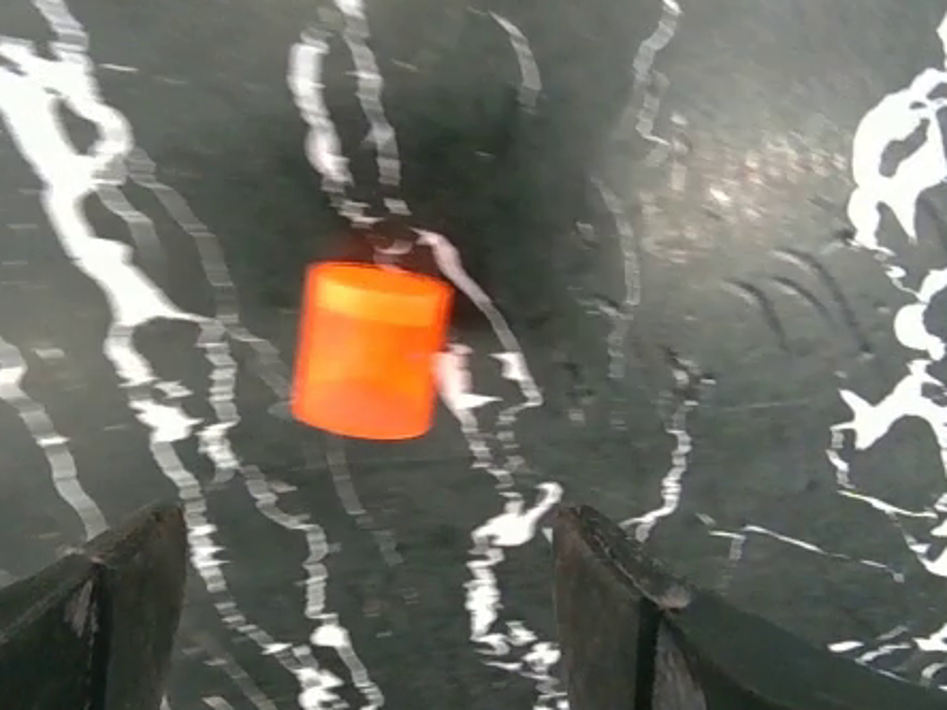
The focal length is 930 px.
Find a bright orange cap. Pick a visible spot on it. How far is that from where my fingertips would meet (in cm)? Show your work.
Where the fingertips would meet: at (364, 524), depth ≈ 14.9 cm
Bright orange cap: at (376, 310), depth ≈ 17.4 cm
Ahead = object depth - fingertip depth = 17.4 - 14.9 = 2.5 cm
Right of the fingertips ≈ 0.1 cm
Down from the fingertips ≈ -3.7 cm
Distance = sqrt(ahead^2 + right^2 + down^2) = sqrt(2.5^2 + 0.1^2 + (-3.7)^2) = 4.5 cm
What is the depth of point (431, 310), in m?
0.17
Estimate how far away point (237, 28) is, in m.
0.16
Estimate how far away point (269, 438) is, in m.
0.21
